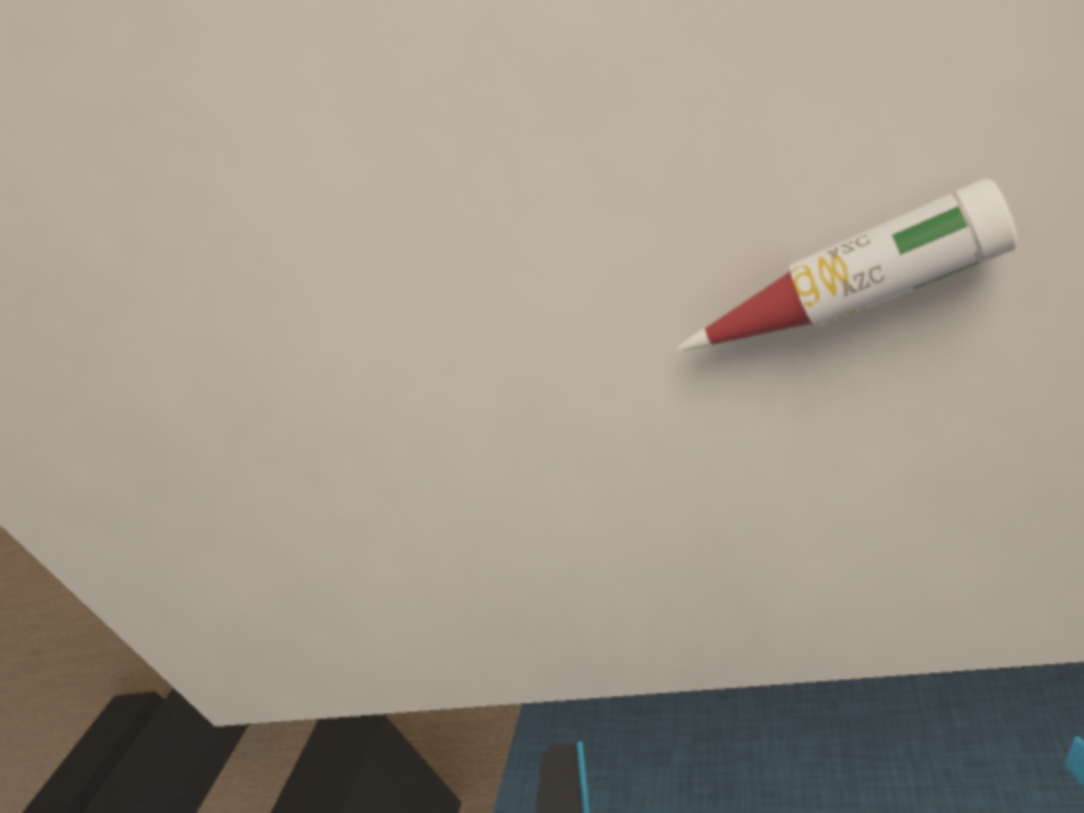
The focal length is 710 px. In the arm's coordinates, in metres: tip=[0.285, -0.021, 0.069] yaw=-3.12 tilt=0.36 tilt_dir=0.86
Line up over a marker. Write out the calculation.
Marker: at (874, 266)
Spot straight below the gripper: (784, 342)
Offset right in the image ≈ 0.014 m
Offset up in the image ≈ 0.034 m
Image right, in the arm's axes = (cos(yaw), sin(yaw)) = (cos(-3.12), sin(-3.12)) = (-1.000, -0.022)
Image up, in the arm's axes = (-sin(yaw), cos(yaw)) = (0.022, -1.000)
Move = offset right * image right + offset up * image up = 0.014 * (-1.000, -0.022) + 0.034 * (0.022, -1.000) = (-0.013, -0.034) m
Goal = tip + move = (0.285, -0.021) + (-0.013, -0.034) = (0.272, -0.055) m
Length of the move = sqrt((-0.013)^2 + (-0.034)^2) = 0.036 m
Lined up before moving (within 0.02 m)? 0.036 >= 0.02, so no
